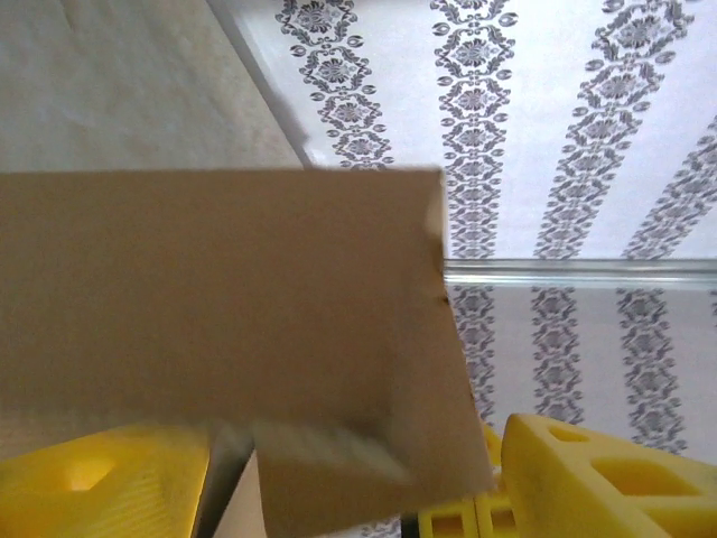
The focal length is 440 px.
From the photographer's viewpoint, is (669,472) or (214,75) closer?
(669,472)

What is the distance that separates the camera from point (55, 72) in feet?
0.717

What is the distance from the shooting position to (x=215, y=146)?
0.357 meters

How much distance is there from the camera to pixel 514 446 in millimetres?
88

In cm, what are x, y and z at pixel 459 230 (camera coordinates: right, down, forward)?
(17.4, -6.8, 70.4)

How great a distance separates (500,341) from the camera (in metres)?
0.760

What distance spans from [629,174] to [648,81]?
15.2 centimetres

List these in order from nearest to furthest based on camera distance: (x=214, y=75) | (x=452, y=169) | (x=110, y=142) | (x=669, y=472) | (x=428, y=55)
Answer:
(x=669, y=472), (x=110, y=142), (x=214, y=75), (x=428, y=55), (x=452, y=169)

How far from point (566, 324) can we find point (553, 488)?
2.465 feet

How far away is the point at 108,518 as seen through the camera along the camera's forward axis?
58 mm

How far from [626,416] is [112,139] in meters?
0.757

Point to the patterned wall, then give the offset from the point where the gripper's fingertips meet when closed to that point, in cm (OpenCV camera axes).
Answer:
(583,135), offset (25.5, -18.6, 38.7)

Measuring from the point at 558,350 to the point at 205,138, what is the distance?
0.645m

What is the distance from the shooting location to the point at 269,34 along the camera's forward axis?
39.7 cm

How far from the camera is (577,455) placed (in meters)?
0.071

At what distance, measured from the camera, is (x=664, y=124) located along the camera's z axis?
1.491 feet

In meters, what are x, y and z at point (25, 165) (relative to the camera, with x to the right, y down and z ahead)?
(-0.153, -0.050, 0.204)

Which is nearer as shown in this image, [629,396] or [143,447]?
[143,447]
